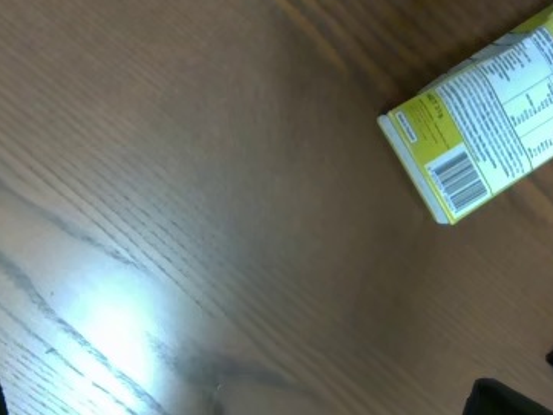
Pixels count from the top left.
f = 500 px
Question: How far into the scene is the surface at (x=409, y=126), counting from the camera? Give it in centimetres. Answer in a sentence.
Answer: The camera is separated from the surface at (x=409, y=126) by 30.4 centimetres.

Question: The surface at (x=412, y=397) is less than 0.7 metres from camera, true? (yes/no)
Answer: yes

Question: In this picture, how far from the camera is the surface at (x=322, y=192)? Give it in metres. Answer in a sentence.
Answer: The range from the camera to the surface at (x=322, y=192) is 0.333 metres.

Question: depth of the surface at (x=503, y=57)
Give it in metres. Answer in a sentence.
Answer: The z-distance from the camera to the surface at (x=503, y=57) is 0.304 metres.

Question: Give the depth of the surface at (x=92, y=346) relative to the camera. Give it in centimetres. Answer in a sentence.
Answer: The camera is separated from the surface at (x=92, y=346) by 32.7 centimetres.

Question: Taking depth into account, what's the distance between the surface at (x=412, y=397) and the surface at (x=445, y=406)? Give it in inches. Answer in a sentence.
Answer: The segment joining the surface at (x=412, y=397) and the surface at (x=445, y=406) has a length of 1.0 inches.

